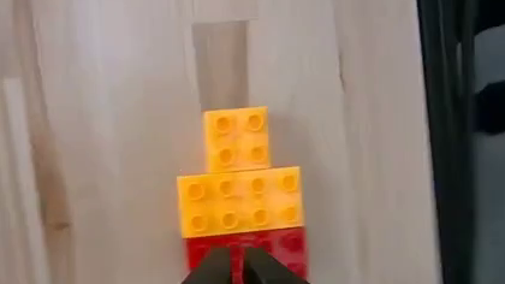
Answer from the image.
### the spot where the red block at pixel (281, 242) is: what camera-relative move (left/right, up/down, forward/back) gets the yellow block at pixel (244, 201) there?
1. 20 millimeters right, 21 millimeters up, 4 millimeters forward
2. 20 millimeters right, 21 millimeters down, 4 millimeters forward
2

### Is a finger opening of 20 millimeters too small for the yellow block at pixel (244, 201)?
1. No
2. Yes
2

